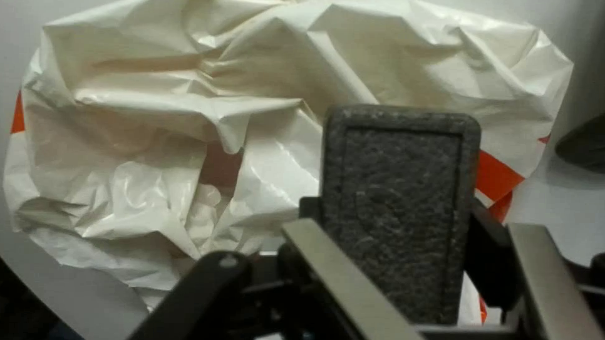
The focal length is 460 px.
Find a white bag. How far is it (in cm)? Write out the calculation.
Position in the image: (186, 80)
Opposite edges: (5, 191), (542, 32)
Apparent span = √((542 - 5)² + (191 - 32)²) = 560 px
Physical span ≈ 32.3 cm
Distance = focal length · physical span / apparent span = 460 · 32.3 / 560 = 26.5 cm
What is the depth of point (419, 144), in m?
0.147
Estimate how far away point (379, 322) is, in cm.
8.5
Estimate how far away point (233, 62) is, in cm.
28.0
